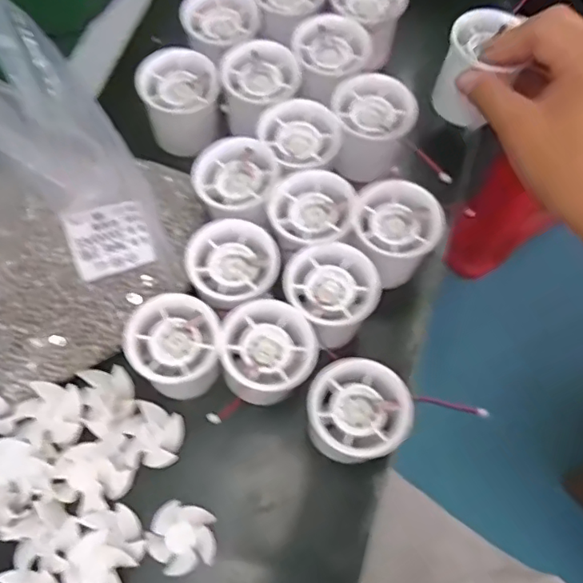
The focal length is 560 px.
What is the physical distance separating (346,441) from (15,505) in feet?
0.672

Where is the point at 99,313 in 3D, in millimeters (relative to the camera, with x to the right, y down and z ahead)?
(-123, 14, 349)

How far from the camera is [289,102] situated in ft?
1.357

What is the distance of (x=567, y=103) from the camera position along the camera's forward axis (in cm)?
36.0

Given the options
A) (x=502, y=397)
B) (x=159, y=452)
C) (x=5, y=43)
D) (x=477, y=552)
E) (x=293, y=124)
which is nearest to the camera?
(x=5, y=43)

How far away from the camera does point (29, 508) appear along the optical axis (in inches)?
12.55

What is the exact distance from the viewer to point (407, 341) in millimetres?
1321

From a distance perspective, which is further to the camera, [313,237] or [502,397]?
[502,397]

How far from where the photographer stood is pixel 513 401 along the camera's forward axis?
1221mm

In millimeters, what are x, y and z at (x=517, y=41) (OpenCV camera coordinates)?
(140, -153, 379)

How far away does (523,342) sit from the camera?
1.217 meters

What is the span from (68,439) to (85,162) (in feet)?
0.562

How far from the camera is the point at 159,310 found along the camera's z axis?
345mm

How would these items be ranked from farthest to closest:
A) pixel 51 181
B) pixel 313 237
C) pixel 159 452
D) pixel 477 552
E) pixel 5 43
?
1. pixel 477 552
2. pixel 313 237
3. pixel 159 452
4. pixel 51 181
5. pixel 5 43

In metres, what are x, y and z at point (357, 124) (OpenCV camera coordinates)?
(0.045, -0.117, 0.417)

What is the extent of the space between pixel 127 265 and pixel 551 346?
1054mm

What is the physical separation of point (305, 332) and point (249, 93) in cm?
19.0

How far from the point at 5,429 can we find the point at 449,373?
111.4 cm

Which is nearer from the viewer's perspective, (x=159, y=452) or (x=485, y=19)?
(x=159, y=452)

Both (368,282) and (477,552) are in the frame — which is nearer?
(368,282)

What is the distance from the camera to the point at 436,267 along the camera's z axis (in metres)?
1.278

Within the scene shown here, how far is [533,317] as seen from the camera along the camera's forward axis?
3.919 feet

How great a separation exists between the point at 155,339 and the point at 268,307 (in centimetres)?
7.3
